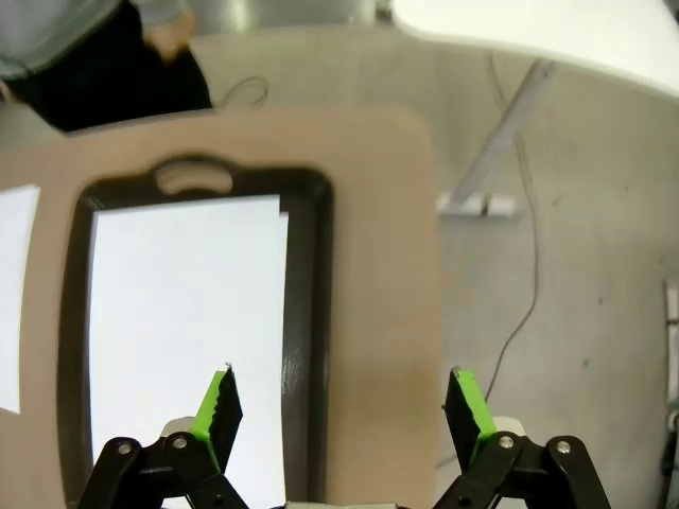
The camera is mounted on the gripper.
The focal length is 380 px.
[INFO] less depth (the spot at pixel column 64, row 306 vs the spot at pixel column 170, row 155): spot at pixel column 64, row 306
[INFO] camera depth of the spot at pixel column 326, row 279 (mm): 324
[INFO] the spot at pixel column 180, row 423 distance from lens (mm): 102
